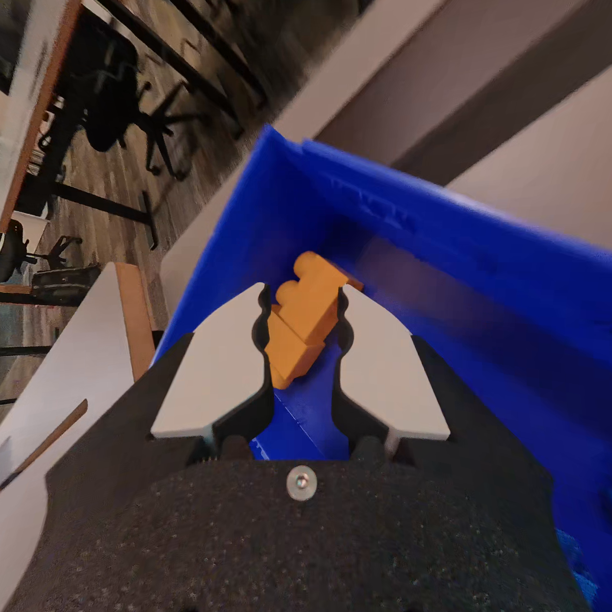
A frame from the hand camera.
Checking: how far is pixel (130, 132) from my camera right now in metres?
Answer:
2.4 m
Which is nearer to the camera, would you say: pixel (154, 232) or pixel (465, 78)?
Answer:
pixel (465, 78)
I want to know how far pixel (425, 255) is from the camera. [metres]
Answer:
0.2 m
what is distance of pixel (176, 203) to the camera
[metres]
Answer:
1.8 m
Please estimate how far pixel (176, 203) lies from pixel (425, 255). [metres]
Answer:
2.0 m
